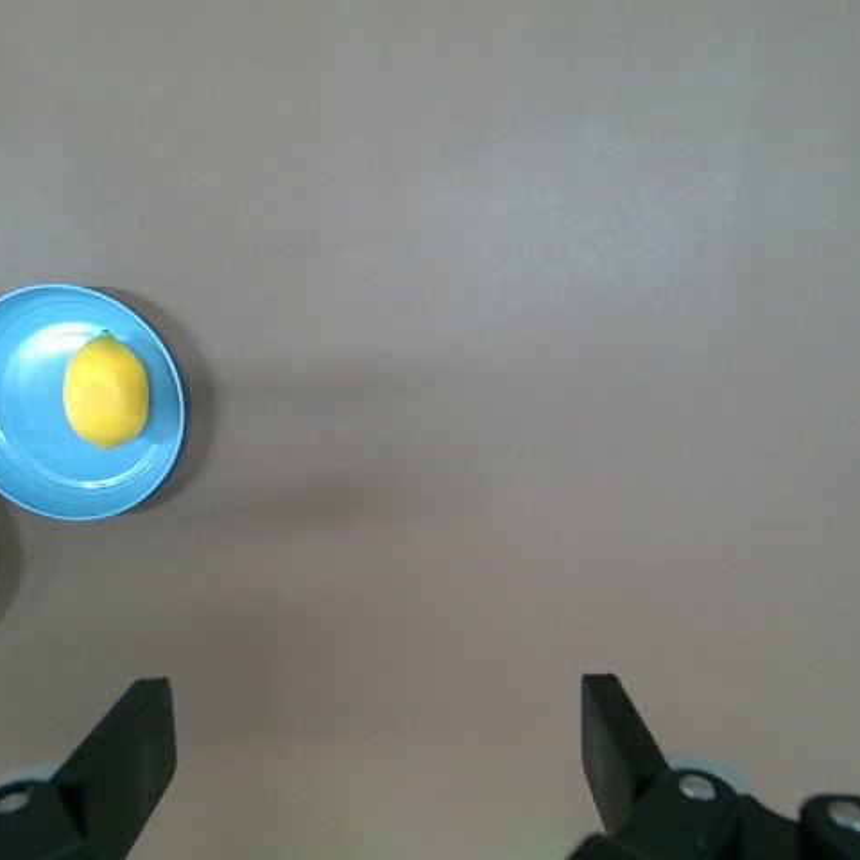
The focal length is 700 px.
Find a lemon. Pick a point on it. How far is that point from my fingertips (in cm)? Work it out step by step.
Where the fingertips would meet: pixel (379, 685), depth ≈ 16.4 cm
Lemon: pixel (104, 384), depth ≈ 52.3 cm
Ahead = object depth − fingertip depth = 52.3 − 16.4 = 35.9 cm
Right of the fingertips ≈ -23.2 cm
Down from the fingertips ≈ -9.6 cm
Distance = √(ahead² + right² + down²) = √(35.9² + (-23.2)² + (-9.6)²) = 43.8 cm
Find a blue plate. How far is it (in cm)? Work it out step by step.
Position in the image: (17, 348)
Edges: (66, 285), (66, 518)
Apparent size = 518 − 285 = 233 px
Real size ≈ 19.7 cm
Distance from the camera = focal length × real size ÷ apparent size = 700 × 19.7 ÷ 233 = 59.2 cm
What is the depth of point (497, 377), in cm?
58.1
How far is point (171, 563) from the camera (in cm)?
62.3
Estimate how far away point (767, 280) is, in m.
0.558
